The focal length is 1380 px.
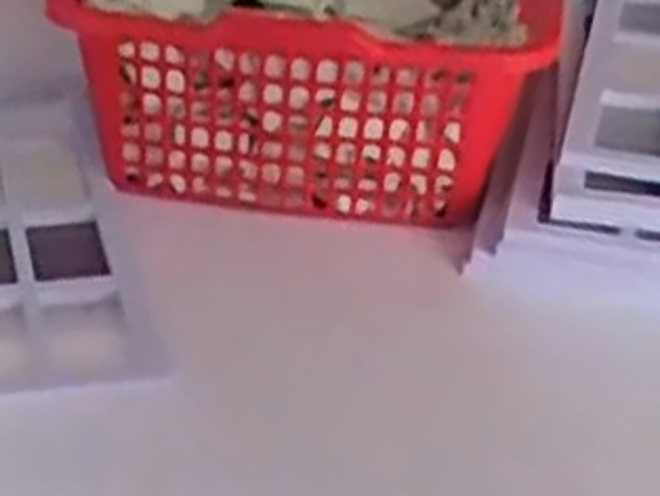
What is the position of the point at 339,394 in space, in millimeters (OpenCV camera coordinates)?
(6, 99, 940)

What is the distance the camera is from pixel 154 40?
3.046ft

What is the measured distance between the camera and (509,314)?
96.6cm

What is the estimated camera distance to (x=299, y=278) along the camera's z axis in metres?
0.96

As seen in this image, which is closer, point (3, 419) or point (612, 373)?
point (3, 419)

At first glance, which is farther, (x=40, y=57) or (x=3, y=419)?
(x=40, y=57)

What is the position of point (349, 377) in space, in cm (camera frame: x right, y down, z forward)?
(1.3, 8.8, 94.3)

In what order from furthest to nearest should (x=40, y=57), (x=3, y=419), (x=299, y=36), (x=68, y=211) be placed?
(x=40, y=57) > (x=68, y=211) > (x=299, y=36) > (x=3, y=419)

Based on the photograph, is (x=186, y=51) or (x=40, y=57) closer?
(x=186, y=51)

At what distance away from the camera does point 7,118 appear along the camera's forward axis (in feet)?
3.63

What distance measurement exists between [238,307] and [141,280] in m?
0.07

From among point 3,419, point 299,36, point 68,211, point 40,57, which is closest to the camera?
point 3,419

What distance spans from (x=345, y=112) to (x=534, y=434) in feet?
0.81

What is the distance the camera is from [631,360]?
3.071ft

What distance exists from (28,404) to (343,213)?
30.9cm

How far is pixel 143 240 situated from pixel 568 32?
0.38 metres

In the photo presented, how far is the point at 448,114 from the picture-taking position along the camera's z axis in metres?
0.94

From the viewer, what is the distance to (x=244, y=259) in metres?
0.97

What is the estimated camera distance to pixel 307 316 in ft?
3.13

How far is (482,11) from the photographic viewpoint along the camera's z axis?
1.07m

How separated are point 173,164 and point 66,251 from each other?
0.11 metres

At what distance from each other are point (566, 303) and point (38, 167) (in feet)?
1.32

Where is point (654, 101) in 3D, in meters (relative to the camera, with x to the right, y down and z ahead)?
(0.218, -0.098, 0.974)
